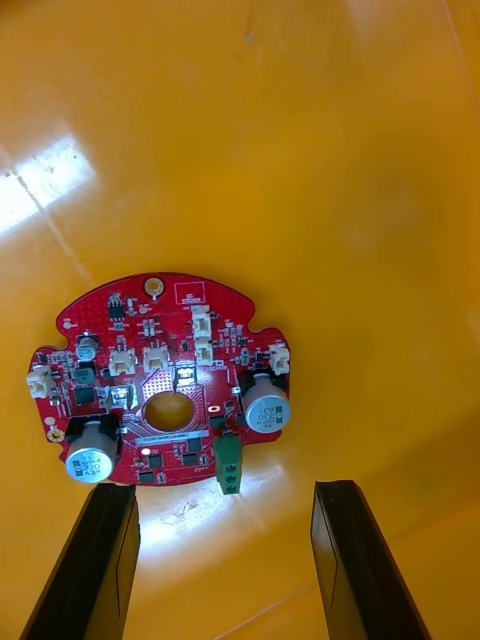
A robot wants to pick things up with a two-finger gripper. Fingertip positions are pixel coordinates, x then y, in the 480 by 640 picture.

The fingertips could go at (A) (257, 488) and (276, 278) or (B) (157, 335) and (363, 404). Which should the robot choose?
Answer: A

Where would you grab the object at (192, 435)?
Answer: [[42, 303], [300, 319]]

